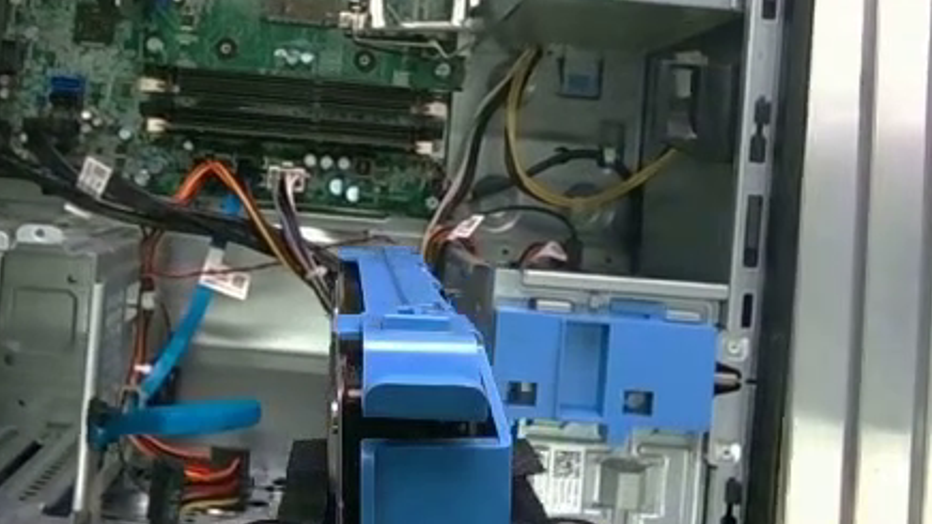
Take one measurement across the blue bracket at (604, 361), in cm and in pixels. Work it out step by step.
Actual size: about 4.4 cm
Opposite edges: (604, 309), (604, 430)
Apparent size = 430 - 309 = 121 px
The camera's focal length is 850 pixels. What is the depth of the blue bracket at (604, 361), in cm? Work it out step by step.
Depth = focal length * actual size / apparent size = 850 * 4.4 / 121 = 30.9 cm
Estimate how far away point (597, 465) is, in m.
0.311
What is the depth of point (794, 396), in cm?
48.1
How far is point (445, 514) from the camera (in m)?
0.118
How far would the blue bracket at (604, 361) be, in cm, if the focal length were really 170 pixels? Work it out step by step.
Depth = focal length * actual size / apparent size = 170 * 4.4 / 121 = 6.2 cm
